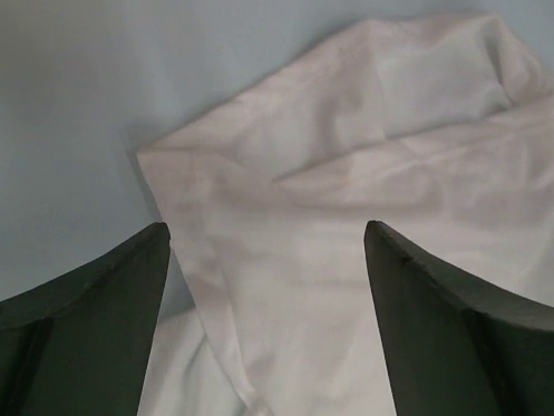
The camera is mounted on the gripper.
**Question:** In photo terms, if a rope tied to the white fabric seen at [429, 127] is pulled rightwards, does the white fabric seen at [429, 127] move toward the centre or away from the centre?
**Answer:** away from the centre

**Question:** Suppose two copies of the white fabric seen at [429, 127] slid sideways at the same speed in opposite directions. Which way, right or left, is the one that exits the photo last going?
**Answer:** left

